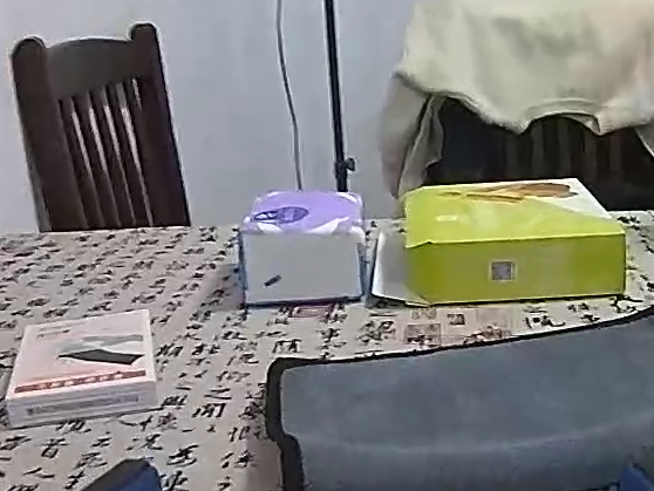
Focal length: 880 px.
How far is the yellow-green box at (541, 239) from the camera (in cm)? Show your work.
Actual size ≈ 16.8 cm
Edges: (406, 245), (625, 236)
Size in the image = √((625 − 406)² + (245 − 236)²) = 219 px
Depth = focal length × actual size / size in the image = 880 × 16.8 / 219 = 67.5 cm
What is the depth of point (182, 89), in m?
1.585
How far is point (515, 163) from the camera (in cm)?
161.7
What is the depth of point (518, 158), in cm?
161.5
